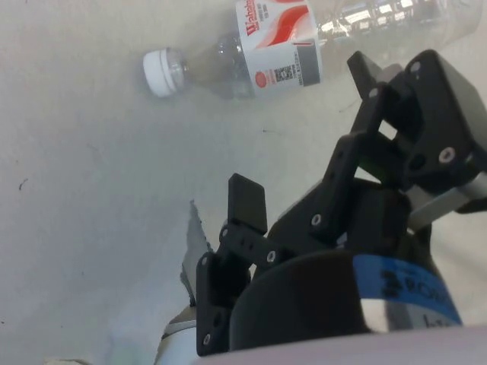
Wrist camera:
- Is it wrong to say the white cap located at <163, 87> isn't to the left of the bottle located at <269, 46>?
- Yes
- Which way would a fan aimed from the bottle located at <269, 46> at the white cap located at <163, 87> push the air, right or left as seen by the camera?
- Left
